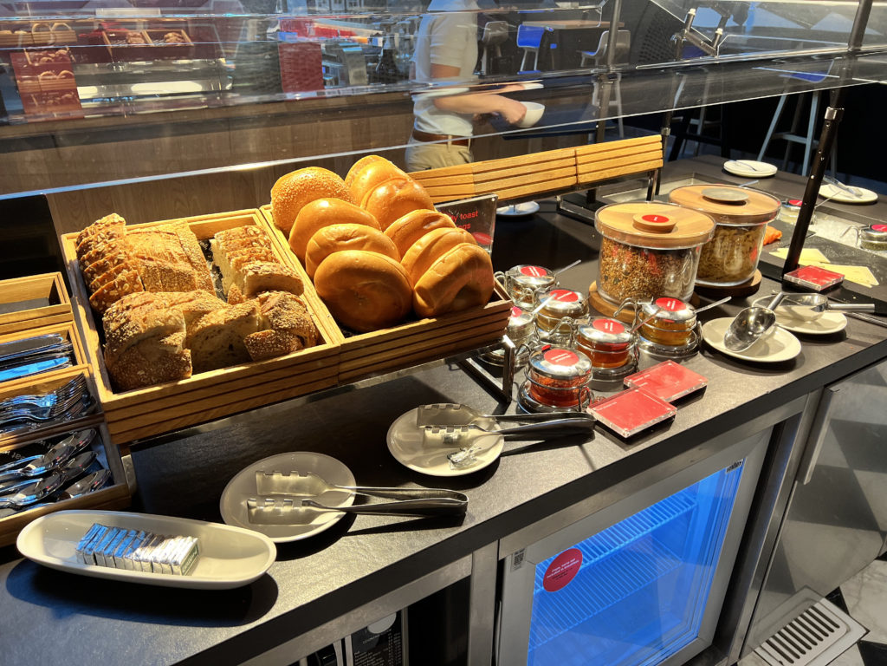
- How long does the small white saucer seen at column 437, row 457 measure from end to end?
(A) 13.5 cm
(B) 6.5 cm
- A
- How wide should I open the fingers to get around the wooden bread crate seen at column 202, row 384?
(A) 27.1 cm
(B) 16.5 cm
- A
- The wooden jar lid seen at column 654, row 225 and the white ceramic plate seen at column 208, row 572: which is the larger item?
(A) the wooden jar lid
(B) the white ceramic plate
- B
- In the actual world, the wooden jar lid seen at column 654, row 225 is how far from the small white saucer seen at column 437, row 457?
(A) 30.3 cm
(B) 84.5 cm
(C) 141.1 cm
(D) 50.6 cm
- D
- Distance from camera: which is greater, the white ceramic plate seen at column 208, row 572 or the wooden jar lid seen at column 654, row 225?
(A) the wooden jar lid
(B) the white ceramic plate
- A
- i need the depth for the small white saucer seen at column 437, row 457
(A) 55.4 cm
(B) 29.1 cm
(C) 15.2 cm
(D) 105.6 cm
- D
- Estimate depth: the wooden bread crate seen at column 202, row 384.
(A) 55.8 cm
(B) 34.4 cm
(C) 90.6 cm
(D) 147.0 cm
- C
